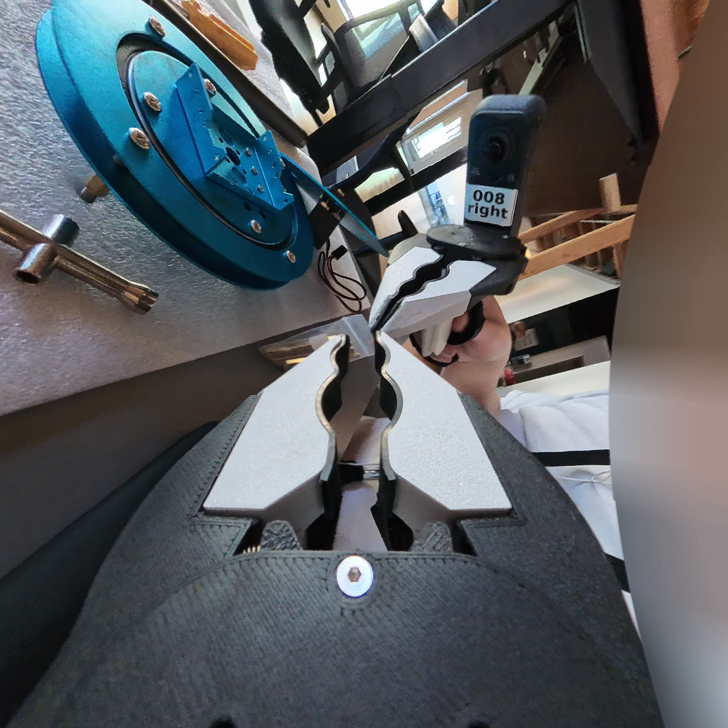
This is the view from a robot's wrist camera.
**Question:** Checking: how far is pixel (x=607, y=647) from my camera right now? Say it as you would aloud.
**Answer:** five centimetres

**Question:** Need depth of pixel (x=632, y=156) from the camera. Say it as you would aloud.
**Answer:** fifty-five centimetres

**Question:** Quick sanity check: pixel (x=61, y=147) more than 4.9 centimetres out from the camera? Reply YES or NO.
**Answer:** YES

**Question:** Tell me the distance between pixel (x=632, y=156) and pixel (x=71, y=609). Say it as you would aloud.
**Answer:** eighty-five centimetres

